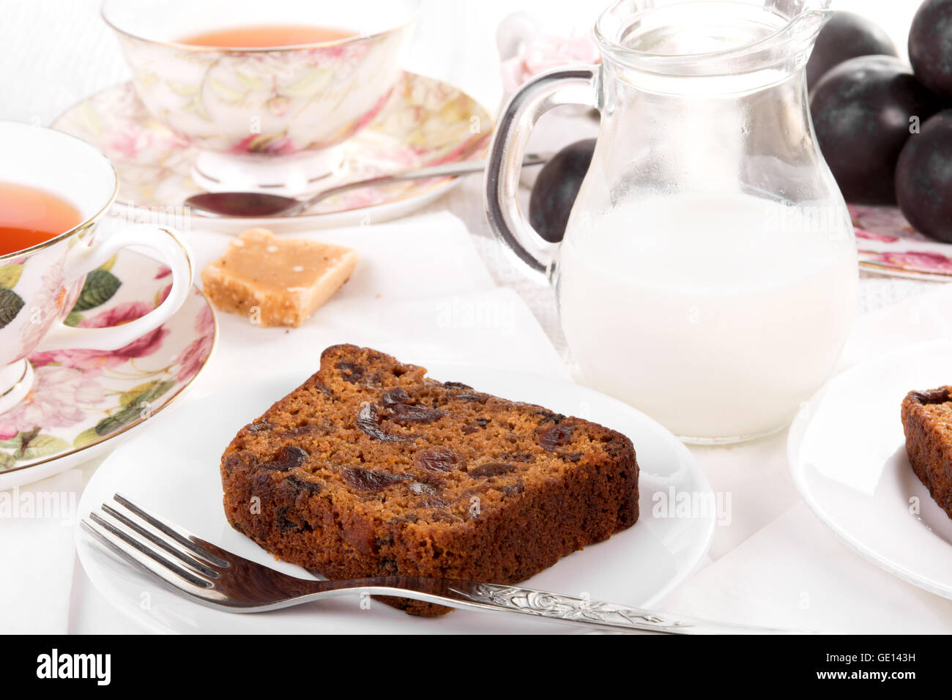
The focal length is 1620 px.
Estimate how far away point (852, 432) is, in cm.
38.5
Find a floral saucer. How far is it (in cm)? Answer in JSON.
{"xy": [365, 156], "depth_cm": 57.9}
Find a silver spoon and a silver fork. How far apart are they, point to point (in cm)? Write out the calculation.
Silver spoon: pixel (299, 205), depth ≈ 52.8 cm
Silver fork: pixel (282, 589), depth ≈ 34.0 cm
Difference in the image plane ≈ 9.9 cm
Depth difference = 52.8 - 34.0 = 18.8 cm
Straight-line distance = √(difference in the image plane² + depth difference²) = √(9.9² + 18.8²) = 21.2 cm
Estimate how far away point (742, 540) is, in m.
0.38
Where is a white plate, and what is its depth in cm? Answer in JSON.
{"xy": [196, 507], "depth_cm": 36.7}
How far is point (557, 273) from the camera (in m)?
0.41
